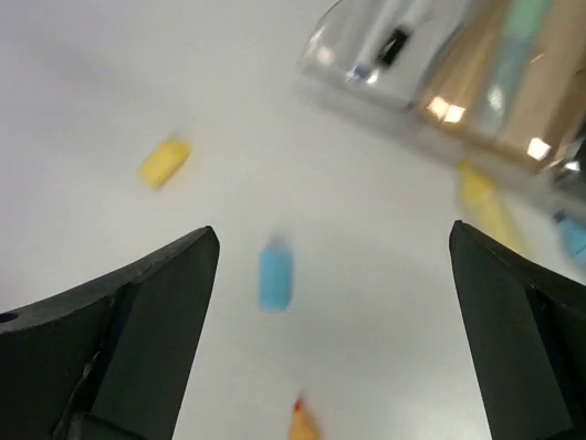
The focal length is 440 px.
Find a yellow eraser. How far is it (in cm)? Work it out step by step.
Pixel: (170, 155)
Endpoints: (144, 181), (183, 141)
Apparent size = sqrt((183 - 144)^2 + (181 - 141)^2) = 56 px
True size: about 4.5 cm
Depth = focal length * true size / apparent size = 440 * 4.5 / 56 = 35.4 cm
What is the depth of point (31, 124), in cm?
42.9
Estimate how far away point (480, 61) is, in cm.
29.0
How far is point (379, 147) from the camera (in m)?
0.315
